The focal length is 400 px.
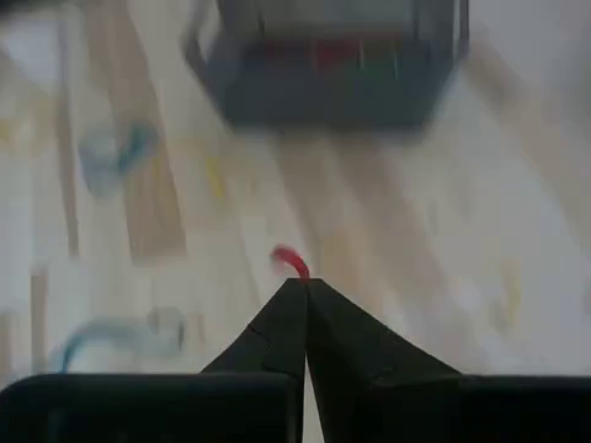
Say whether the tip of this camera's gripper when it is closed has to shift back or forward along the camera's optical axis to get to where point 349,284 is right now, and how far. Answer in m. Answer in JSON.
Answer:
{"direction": "forward", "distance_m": 0.175}

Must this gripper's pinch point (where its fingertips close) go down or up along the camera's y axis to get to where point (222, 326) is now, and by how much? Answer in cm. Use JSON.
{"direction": "down", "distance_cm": 5.5}

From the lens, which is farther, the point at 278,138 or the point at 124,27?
the point at 124,27

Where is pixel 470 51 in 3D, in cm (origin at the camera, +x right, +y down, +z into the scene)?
(15.4, -15.1, 36.5)

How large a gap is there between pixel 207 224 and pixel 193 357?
0.102 m

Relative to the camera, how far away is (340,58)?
14.71 inches

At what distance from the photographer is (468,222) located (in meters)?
0.296

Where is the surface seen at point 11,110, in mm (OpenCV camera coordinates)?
(-299, -117, 399)

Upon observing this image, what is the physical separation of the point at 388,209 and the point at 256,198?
103 millimetres

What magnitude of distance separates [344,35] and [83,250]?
1.010 ft

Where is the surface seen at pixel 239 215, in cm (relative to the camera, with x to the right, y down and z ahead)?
(-4.5, -0.4, 31.7)

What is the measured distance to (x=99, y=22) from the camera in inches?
17.54

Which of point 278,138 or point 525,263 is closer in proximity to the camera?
point 525,263

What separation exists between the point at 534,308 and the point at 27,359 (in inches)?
14.07

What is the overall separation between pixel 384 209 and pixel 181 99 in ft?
0.721

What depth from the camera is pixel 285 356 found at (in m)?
0.064

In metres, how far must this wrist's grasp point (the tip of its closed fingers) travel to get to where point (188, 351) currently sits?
0.196

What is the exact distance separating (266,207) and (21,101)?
30.4 centimetres

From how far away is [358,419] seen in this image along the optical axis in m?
0.064

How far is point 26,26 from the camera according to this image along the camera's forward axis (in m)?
0.460

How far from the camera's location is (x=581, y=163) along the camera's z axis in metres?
0.307

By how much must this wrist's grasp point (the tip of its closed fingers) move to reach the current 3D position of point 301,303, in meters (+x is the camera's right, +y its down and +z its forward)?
(-0.002, -0.002, -0.021)

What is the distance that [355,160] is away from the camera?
0.328 m

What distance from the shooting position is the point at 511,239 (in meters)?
0.288

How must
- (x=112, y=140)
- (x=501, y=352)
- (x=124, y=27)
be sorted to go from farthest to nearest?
(x=124, y=27) → (x=112, y=140) → (x=501, y=352)

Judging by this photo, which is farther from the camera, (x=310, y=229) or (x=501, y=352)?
(x=310, y=229)

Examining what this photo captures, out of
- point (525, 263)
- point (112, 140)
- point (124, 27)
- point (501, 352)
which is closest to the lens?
point (501, 352)
